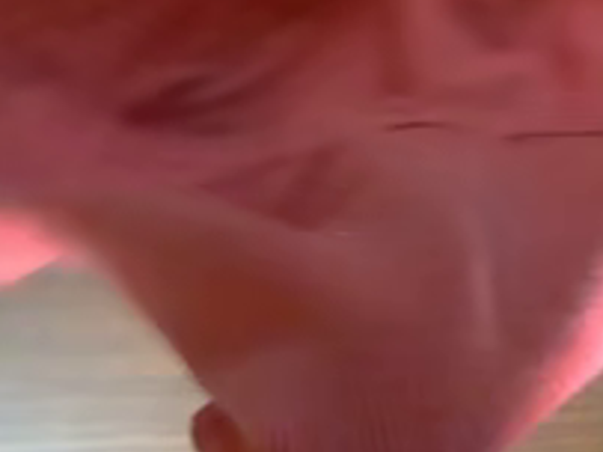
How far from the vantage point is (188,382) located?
46.2 cm

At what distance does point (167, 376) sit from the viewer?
45.9 centimetres

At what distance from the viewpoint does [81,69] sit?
40.9 cm

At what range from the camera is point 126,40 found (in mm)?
413

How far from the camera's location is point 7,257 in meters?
0.42
